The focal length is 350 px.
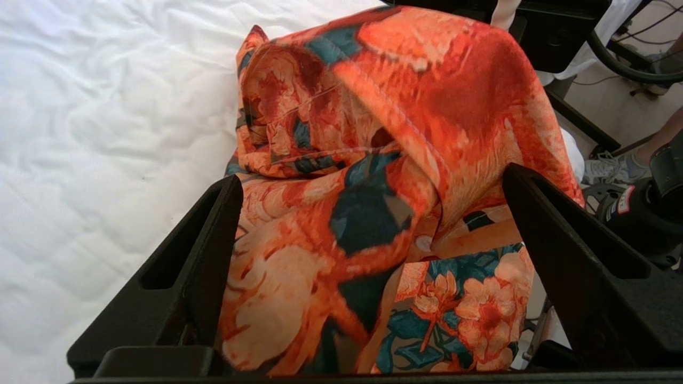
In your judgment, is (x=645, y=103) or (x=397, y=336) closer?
(x=397, y=336)

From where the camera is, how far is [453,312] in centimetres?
40.5

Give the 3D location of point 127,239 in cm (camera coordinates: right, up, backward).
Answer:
(-23.1, -4.5, -36.9)

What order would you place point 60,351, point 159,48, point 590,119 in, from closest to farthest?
1. point 60,351
2. point 159,48
3. point 590,119

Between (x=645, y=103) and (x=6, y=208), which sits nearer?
(x=6, y=208)

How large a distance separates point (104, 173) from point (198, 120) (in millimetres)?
121

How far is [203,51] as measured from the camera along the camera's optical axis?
477mm

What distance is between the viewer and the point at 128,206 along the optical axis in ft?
1.254

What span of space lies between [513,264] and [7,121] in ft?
2.040

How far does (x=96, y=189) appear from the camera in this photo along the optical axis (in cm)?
38.2

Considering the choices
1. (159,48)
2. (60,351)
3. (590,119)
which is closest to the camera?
(60,351)

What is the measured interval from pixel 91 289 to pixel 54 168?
14.8 centimetres

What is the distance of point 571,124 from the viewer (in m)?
1.300

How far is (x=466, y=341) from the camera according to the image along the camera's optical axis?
395 millimetres

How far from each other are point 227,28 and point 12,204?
0.342 metres

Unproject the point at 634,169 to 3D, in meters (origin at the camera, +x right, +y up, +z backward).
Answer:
(0.953, 0.091, -1.117)

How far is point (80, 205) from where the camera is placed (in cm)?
37.2

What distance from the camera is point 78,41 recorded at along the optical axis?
443mm

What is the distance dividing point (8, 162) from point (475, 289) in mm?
550

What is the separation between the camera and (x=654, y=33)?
4.621 feet

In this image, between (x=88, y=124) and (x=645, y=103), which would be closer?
(x=88, y=124)

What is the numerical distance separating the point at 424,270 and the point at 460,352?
0.096 m

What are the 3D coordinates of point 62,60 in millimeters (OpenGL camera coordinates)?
(-351, 172, -429)
